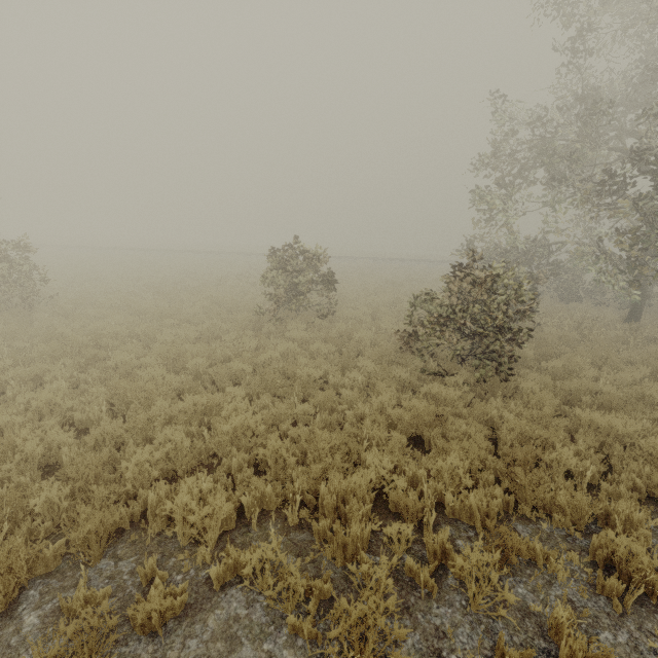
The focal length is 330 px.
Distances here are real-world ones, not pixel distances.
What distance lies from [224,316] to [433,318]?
814 cm

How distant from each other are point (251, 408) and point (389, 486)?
2.87 m

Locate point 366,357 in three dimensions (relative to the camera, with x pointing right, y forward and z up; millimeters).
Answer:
(1022, 8961, -770)

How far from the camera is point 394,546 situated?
3.79 meters

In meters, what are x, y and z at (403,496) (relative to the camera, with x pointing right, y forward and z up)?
(0.98, 4.33, -2.20)

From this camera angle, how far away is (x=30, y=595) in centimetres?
326

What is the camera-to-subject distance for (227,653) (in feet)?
9.41

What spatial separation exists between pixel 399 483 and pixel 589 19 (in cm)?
1869

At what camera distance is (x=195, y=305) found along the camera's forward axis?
13.3 metres

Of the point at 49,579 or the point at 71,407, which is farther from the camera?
the point at 71,407

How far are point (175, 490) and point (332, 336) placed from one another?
7.30 m

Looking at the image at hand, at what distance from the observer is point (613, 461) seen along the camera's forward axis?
5.38m

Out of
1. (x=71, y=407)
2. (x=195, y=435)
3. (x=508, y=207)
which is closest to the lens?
(x=195, y=435)

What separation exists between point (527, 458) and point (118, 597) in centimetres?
546

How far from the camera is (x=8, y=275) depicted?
1249 centimetres

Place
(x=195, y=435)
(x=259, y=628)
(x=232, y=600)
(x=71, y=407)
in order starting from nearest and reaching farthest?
(x=259, y=628) < (x=232, y=600) < (x=195, y=435) < (x=71, y=407)

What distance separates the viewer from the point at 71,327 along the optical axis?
10.6 metres

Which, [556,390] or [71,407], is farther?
[556,390]

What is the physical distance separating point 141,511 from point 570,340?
510 inches

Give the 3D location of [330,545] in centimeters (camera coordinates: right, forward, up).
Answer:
(2, 381, -250)

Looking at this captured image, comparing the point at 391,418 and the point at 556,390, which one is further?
the point at 556,390

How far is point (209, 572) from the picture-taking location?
11.7 feet

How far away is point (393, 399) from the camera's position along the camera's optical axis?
7355 mm
